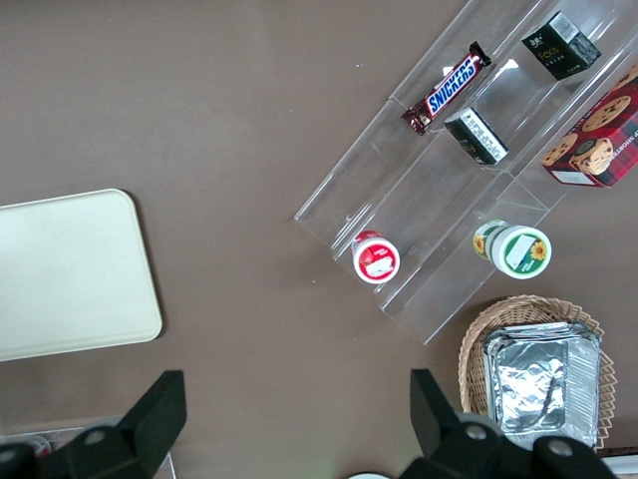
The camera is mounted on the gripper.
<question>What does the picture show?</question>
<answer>It shows a robot gripper's overhead view of packaged snacks, small tubs, trays and a woven basket on a brownish surface.</answer>
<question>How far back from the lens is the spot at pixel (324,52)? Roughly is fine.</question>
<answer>about 57 cm</answer>
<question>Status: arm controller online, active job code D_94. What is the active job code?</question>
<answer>D_94</answer>
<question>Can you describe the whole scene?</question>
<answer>A brownish-grey surface holds a clear divided tray with a Snickers bar, two small dark boxes, a red cookie box and small round tubs in or around it. A pale cream tray lies on the left, and a foil-covered item sits in a woven basket at the lower right. Dark gripper parts show along the bottom edge.</answer>
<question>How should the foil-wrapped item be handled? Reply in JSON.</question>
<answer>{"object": "foil-wrapped item", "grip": "gentle, from the sides", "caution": "foil can tear or crumple"}</answer>
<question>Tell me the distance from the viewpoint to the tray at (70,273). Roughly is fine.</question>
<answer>about 64 cm</answer>
